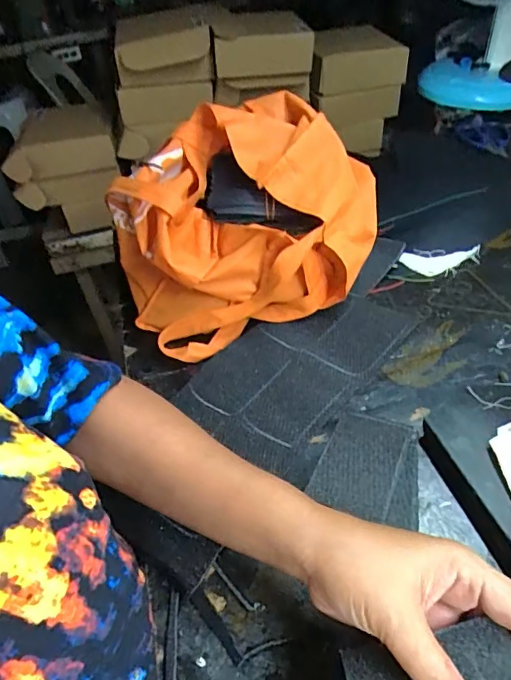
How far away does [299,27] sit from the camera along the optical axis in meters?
1.01

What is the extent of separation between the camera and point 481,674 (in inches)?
9.30

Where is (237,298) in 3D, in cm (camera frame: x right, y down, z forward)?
(-1.9, -4.4, 51.0)

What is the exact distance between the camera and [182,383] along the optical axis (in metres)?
0.49

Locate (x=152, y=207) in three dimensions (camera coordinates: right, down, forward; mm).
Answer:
(-104, -134, 492)

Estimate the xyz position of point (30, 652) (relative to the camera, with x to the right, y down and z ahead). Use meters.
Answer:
(-0.100, 0.139, 0.208)

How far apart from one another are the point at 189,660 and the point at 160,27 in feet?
4.03

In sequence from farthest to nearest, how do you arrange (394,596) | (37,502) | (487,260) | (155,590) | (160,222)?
(487,260) > (160,222) > (155,590) > (394,596) > (37,502)

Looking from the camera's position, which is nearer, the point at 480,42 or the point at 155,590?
the point at 155,590

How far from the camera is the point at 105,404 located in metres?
0.34

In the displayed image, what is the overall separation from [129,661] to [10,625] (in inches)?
4.23

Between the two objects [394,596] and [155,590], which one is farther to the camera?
[155,590]

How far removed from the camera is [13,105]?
1.72 metres

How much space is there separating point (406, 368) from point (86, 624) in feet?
1.16

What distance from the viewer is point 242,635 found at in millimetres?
318

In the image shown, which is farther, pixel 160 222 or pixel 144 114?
pixel 144 114

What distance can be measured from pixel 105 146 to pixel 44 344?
0.95 m

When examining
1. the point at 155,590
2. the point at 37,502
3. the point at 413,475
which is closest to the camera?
the point at 37,502

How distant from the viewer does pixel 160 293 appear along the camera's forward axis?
0.54 m

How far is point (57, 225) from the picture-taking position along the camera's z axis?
1237 millimetres

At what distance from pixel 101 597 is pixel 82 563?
0.04m

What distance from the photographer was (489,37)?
46.77 inches

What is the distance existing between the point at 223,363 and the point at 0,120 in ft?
5.53
